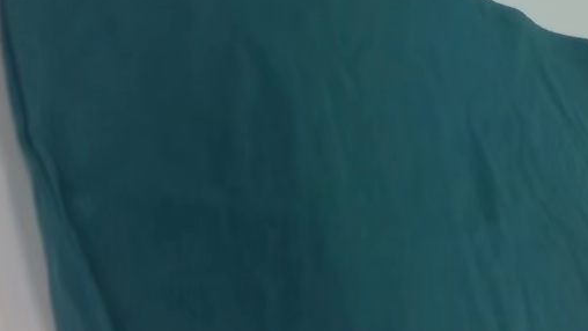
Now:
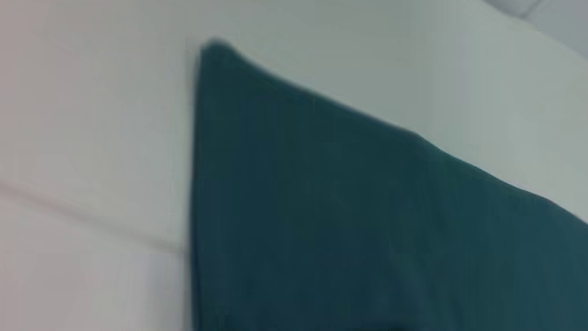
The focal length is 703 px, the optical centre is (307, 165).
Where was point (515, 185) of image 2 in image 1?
out of view
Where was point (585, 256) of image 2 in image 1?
[476, 27]
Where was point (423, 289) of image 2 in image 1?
[299, 69]
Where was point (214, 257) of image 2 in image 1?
[36, 37]
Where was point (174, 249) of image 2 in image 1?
out of view
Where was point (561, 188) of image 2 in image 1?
out of view
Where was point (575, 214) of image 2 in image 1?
out of view
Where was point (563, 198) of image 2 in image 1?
out of view
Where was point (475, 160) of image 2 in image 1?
out of view
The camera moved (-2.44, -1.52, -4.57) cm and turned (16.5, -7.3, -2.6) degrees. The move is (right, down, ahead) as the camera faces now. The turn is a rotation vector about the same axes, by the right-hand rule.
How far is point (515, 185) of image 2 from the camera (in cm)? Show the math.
Same point in image 1: out of view, so can't triangulate
Estimated depth ≈ 56.8 cm
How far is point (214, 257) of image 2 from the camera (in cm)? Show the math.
Same point in image 1: (36, 37)
Lens distortion: small
Corrected for the turn = (36, 37) rotated by (-16.5, 7.3, 2.6) degrees = (139, 233)
Parallax in x = 139 - 214 = -75 px
Pixels from centre = 139 - 307 = -168 px
Depth = (focal length × move right - pixels from centre × move ahead) / parallax = (703 × (-2.44) - (-168) × (-4.57)) / (-75) = (-1715.32 - 767.76) / (-75) = -2483.08 / (-75) = 33.1 cm
